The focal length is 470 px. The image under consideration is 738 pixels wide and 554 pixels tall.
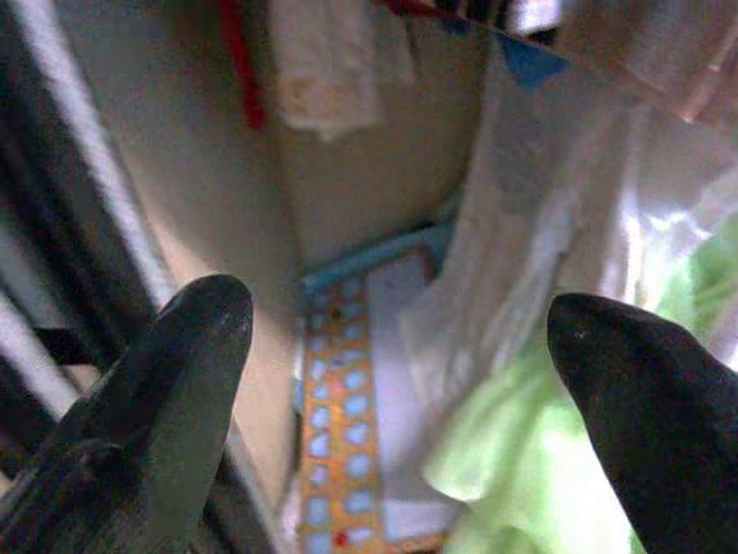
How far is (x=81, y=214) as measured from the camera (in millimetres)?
161

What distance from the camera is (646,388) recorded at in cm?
6.9

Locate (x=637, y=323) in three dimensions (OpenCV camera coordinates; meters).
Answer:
(0.044, 0.008, 0.077)

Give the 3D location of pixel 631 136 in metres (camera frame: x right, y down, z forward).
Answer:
(0.147, -0.079, 0.260)

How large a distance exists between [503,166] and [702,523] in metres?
0.404

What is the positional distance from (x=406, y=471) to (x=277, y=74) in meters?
0.415

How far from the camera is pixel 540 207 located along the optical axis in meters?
0.326

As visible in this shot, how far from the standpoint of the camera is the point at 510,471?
0.349m

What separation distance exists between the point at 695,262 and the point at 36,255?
0.325 m

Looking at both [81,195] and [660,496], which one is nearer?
[660,496]

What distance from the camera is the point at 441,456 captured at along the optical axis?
15.09 inches

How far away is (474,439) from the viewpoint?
0.374 metres

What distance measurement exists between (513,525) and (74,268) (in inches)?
13.20

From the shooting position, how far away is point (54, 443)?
0.186 feet

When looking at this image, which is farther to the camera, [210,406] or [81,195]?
[81,195]

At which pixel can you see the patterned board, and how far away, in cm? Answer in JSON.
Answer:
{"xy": [340, 450], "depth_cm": 54.5}

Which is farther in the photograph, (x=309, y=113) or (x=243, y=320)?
(x=309, y=113)

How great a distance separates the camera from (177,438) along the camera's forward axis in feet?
0.212
